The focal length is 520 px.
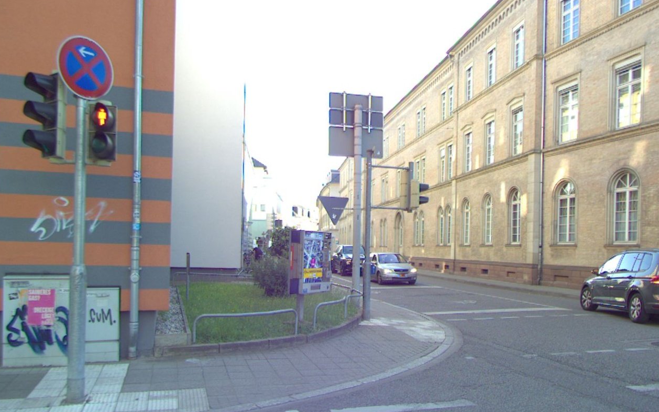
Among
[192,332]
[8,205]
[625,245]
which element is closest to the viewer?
[8,205]

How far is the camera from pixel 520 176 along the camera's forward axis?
82.6 feet

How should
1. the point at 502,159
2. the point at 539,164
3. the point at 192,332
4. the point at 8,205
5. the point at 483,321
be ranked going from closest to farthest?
1. the point at 8,205
2. the point at 192,332
3. the point at 483,321
4. the point at 539,164
5. the point at 502,159

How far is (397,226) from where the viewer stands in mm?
47686

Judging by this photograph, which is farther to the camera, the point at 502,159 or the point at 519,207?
the point at 502,159

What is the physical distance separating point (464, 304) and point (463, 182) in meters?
18.4

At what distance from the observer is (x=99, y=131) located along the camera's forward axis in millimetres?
5150

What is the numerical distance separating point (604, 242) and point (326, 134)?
13244 mm

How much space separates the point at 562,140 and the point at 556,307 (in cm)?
1144

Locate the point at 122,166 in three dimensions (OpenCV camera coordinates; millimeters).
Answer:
(-2694, -489, 6681)

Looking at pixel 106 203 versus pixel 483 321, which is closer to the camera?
pixel 106 203

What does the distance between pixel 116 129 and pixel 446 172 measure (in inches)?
1232

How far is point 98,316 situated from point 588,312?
10.9 m

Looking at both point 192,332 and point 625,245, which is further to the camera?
point 625,245

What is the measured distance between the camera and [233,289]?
510 inches

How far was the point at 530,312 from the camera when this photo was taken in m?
12.6

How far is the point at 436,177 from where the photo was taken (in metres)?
37.4

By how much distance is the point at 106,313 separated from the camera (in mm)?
6476

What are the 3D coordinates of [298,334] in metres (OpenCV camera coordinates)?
(-0.49, 1.95, 7.99)

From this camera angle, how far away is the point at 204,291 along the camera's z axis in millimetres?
12072

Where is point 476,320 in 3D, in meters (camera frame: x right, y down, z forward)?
(3.18, 2.39, 11.13)

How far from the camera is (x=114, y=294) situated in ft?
21.3

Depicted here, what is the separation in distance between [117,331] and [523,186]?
21886 mm
